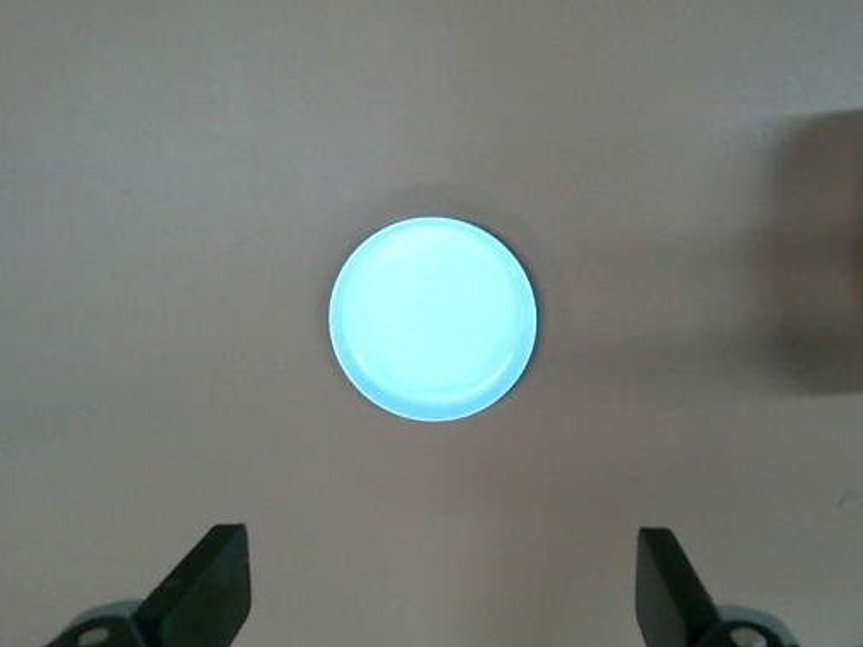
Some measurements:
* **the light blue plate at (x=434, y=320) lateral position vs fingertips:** 0.035 metres left.
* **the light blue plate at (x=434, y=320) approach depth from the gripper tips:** 0.445 metres.
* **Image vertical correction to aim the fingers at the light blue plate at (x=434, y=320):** Up.
